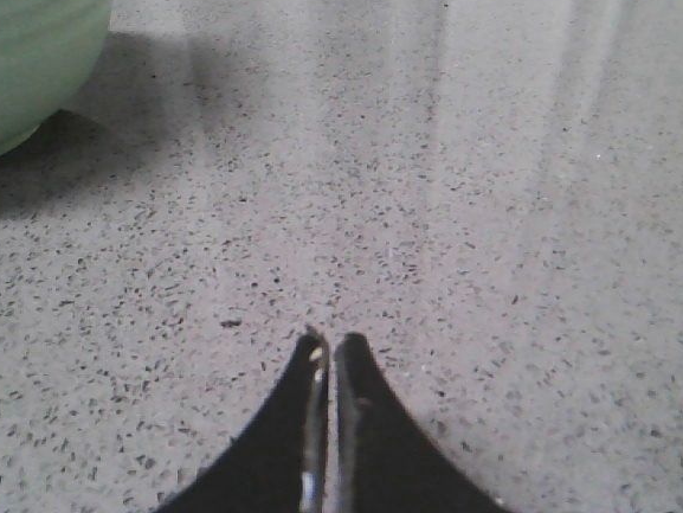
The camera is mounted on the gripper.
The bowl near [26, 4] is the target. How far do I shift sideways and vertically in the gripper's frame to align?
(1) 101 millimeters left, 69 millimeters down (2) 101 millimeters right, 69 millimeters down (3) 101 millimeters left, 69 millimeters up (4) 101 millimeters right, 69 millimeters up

(3)

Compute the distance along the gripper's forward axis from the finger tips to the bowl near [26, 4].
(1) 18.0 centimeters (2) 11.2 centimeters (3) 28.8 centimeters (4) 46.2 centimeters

(2)

